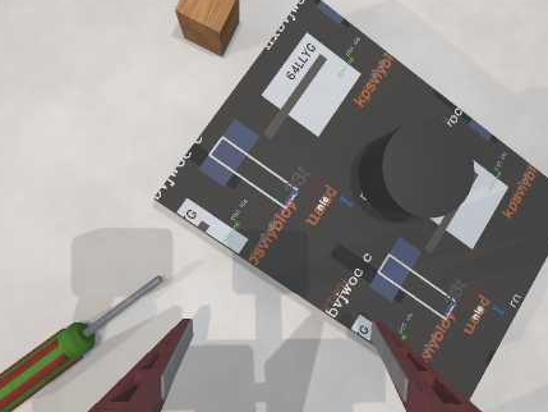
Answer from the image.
Taking depth into account, the book at pixel [319, 213] and the cap at pixel [417, 170] are six centimetres apart.
Taking depth into account, the screwdriver at pixel [41, 366] and the block at pixel [208, 13] are twenty-three centimetres apart.
Taking depth into account, the surface at [542, 22] and the surface at [383, 154] are twenty-three centimetres apart.
Taking depth into account, the surface at [500, 285] and the surface at [230, 172] are nineteen centimetres apart.
Taking depth into account, the surface at [141, 213] and the surface at [58, 397] are twelve centimetres apart.
Relative to the camera, the screwdriver at pixel [41, 366] sits at a depth of seventeen centimetres.
The block at pixel [208, 13] sits seventeen centimetres from the camera.
The z-distance from the camera to the cap at pixel [417, 170] is fourteen centimetres.
